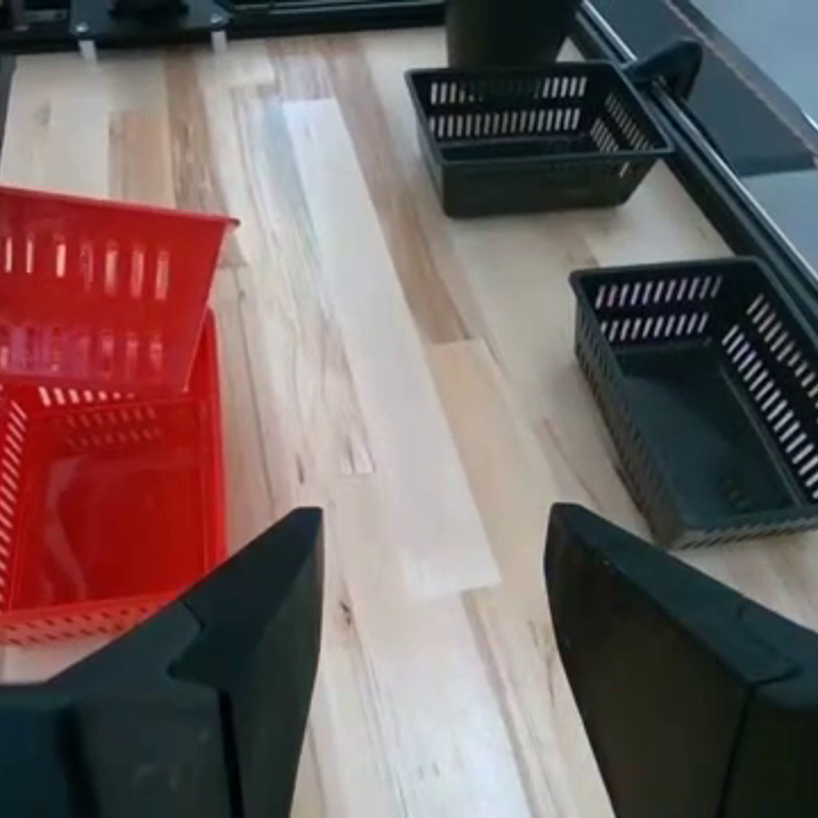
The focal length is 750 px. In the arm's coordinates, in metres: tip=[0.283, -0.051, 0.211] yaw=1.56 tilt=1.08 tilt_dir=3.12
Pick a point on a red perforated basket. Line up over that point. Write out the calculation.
Red perforated basket: at (51, 282)
Where the gripper would land: below the image
Error right in the image ≈ -0.095 m
Error up in the image ≈ 0.104 m
Image right, in the arm's axes = (cos(yaw), sin(yaw)) = (cos(1.56), sin(1.56)) = (0.011, 1.000)
Image up, in the arm's axes = (-sin(yaw), cos(yaw)) = (-1.000, 0.011)
Move = error right × image right + error up × image up = -0.095 × (0.011, 1.000) + 0.104 × (-1.000, 0.011) = (-0.105, -0.094) m
Target = tip + move = (0.283, -0.051) + (-0.105, -0.094) = (0.178, -0.145) m
Distance to move = √((-0.105)² + (-0.094)²) = 0.141 m
Lined up before moving (within 0.02 m)? 0.141 ≥ 0.02, so no
